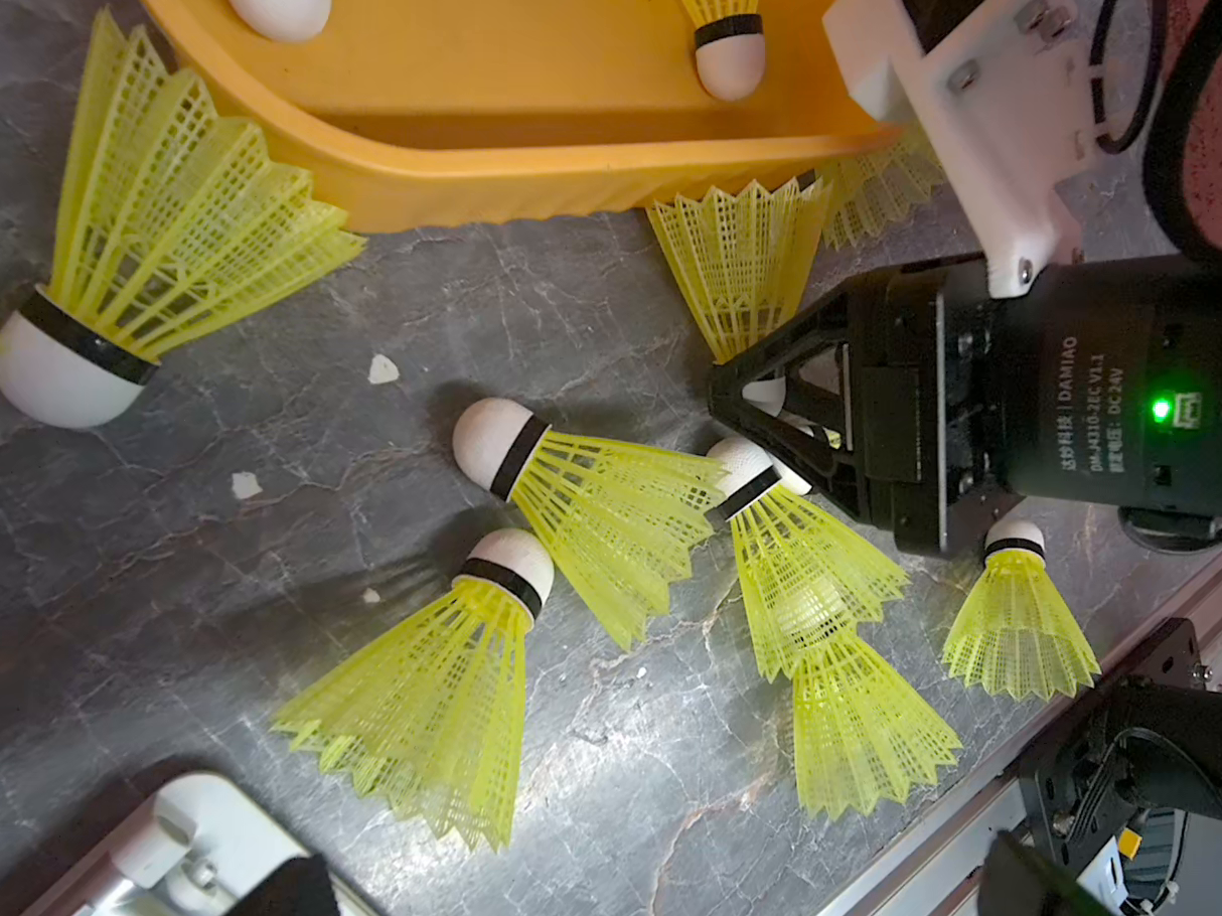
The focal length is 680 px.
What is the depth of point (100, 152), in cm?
13.9
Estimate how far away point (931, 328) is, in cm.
15.1
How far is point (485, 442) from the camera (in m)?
0.199
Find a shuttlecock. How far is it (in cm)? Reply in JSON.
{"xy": [194, 231], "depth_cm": 14.6}
